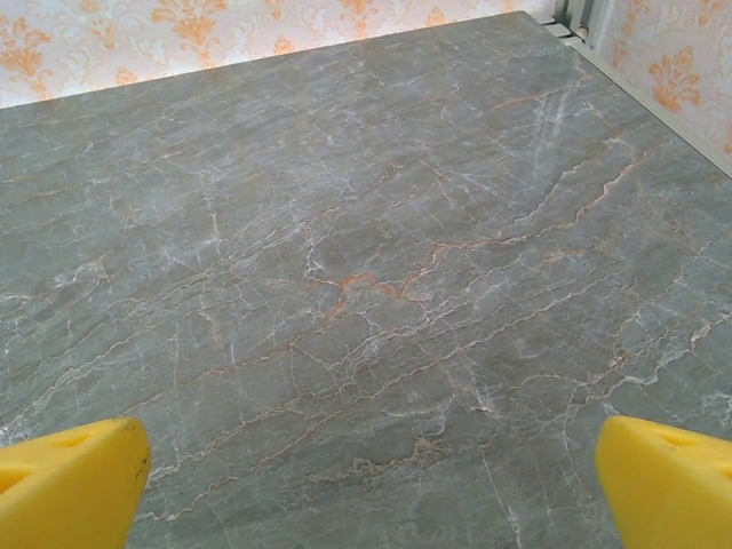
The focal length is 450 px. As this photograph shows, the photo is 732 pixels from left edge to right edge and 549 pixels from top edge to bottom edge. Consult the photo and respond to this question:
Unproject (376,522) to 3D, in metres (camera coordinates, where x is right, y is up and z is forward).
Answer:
(0.002, -0.083, 0.147)

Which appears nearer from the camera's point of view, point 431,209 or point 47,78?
point 431,209

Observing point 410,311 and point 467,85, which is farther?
point 467,85

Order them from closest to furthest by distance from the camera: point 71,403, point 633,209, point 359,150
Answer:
point 71,403 < point 633,209 < point 359,150

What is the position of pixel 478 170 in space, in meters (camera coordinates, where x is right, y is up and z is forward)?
(0.062, 0.057, 0.257)

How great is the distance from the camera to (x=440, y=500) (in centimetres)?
14.9

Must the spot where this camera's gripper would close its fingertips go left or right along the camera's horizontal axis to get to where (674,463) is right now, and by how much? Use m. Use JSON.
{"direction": "right", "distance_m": 0.049}

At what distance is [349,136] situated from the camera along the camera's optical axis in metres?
0.291

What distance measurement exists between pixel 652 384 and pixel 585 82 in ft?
0.747

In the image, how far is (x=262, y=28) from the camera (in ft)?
1.273

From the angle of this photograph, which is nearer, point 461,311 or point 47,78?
point 461,311

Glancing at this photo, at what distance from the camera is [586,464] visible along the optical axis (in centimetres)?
15.2

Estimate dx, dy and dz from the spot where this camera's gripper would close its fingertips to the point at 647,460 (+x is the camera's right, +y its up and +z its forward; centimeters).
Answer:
(4.8, 0.2, -1.5)

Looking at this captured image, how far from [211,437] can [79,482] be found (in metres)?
0.101

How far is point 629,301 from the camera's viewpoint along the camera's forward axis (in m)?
0.192

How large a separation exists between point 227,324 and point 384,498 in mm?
102

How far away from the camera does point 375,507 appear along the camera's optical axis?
14.9cm

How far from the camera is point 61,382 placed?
0.627 feet

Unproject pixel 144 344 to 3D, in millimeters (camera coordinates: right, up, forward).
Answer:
(-102, -33, 200)

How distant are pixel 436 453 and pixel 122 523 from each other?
103 millimetres

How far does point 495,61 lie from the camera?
0.339 m

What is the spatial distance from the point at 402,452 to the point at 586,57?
329 mm

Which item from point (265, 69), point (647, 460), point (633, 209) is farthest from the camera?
point (265, 69)

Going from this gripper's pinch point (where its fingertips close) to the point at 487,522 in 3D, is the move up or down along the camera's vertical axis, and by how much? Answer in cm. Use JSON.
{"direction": "down", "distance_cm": 4.6}

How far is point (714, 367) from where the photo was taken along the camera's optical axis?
17.0cm

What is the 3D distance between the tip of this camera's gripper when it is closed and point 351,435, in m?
0.077

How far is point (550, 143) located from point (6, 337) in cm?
30.6
